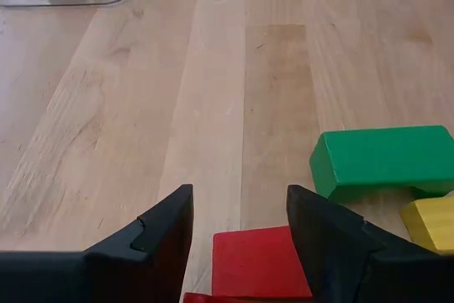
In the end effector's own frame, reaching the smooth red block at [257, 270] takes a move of 0.8 cm right, 3.4 cm down and 0.1 cm back.
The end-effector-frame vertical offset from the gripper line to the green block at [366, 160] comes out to 1.0 cm up.
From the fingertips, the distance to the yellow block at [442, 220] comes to 9.5 cm.
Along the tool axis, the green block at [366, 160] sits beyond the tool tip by 2.1 cm.
